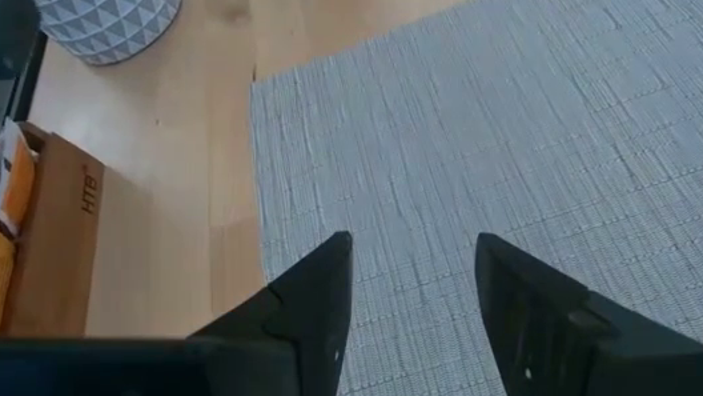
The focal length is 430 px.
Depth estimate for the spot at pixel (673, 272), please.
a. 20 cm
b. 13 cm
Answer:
a.
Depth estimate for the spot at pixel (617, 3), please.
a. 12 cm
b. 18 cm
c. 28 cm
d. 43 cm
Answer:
c.
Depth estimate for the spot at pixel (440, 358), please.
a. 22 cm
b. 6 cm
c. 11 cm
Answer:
a.
